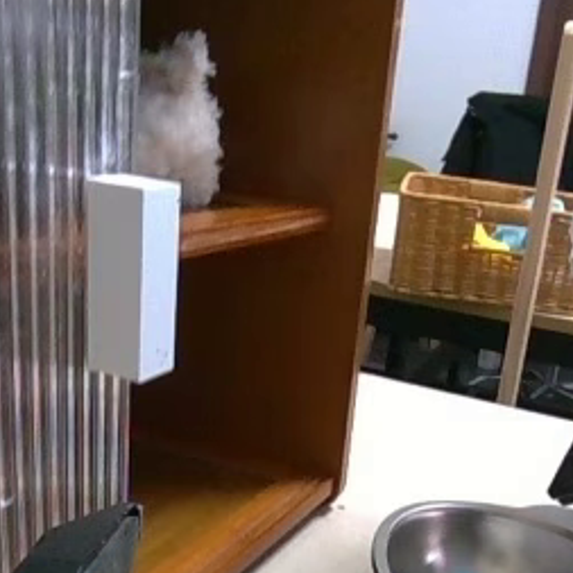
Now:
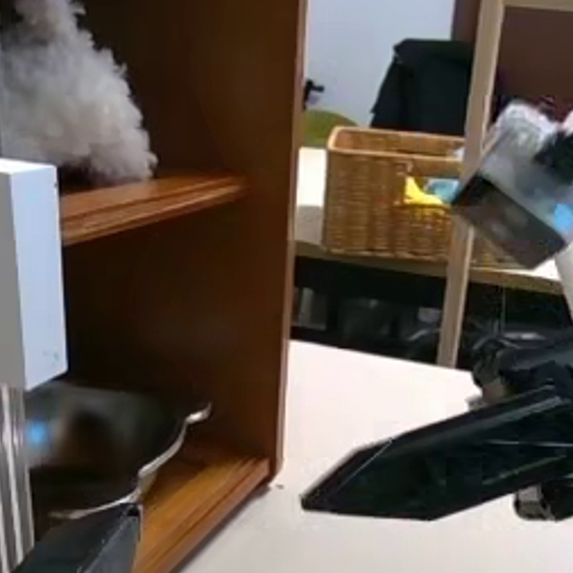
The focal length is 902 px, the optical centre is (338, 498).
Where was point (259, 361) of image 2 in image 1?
[329, 386]
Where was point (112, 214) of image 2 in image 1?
[209, 235]
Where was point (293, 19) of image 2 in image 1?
[386, 66]
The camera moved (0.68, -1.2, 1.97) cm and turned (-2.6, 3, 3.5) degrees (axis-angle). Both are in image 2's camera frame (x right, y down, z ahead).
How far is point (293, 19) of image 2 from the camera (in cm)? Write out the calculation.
Same point in image 1: (386, 66)
Lens distortion: too large to triangulate
Depth by eye: about 37.3 cm
